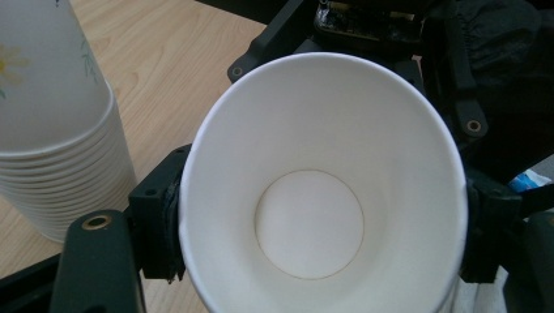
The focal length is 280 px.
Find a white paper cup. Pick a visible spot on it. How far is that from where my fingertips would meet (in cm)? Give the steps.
Where the fingertips would meet: pixel (301, 175), depth ≈ 11.4 cm
White paper cup: pixel (320, 189), depth ≈ 11.3 cm
Ahead = object depth - fingertip depth = 11.3 - 11.4 = -0.1 cm
Right of the fingertips ≈ 0.8 cm
Down from the fingertips ≈ 0.6 cm
Distance = √(ahead² + right² + down²) = √((-0.1)² + 0.8² + 0.6²) = 1.0 cm
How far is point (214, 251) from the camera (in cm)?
7.6
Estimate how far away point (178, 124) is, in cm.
29.1
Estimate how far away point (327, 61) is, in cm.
7.9
